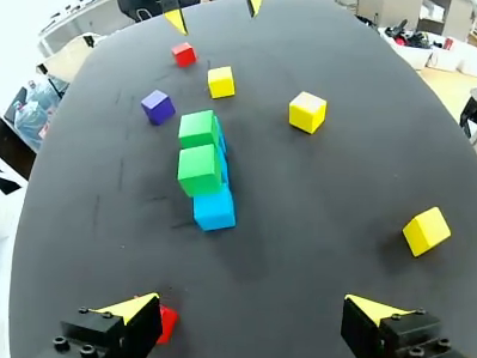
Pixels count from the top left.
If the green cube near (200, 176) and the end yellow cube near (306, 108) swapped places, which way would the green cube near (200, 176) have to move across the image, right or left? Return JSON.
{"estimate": "right"}
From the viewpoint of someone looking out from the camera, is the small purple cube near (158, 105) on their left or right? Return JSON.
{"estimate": "left"}
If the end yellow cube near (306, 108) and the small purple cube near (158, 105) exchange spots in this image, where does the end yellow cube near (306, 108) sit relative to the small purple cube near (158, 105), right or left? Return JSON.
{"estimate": "left"}
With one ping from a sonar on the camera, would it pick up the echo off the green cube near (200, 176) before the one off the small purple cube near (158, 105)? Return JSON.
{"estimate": "yes"}
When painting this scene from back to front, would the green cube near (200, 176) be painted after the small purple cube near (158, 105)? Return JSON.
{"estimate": "yes"}
